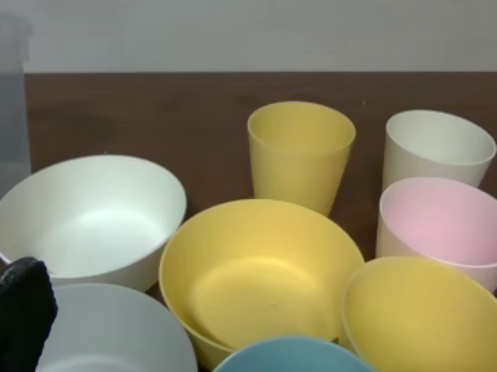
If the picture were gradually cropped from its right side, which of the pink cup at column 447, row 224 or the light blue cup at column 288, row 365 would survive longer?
the light blue cup

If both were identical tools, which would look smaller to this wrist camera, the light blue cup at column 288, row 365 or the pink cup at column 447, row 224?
the pink cup

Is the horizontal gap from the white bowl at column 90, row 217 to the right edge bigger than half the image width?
yes

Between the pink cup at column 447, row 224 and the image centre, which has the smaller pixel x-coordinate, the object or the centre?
the centre

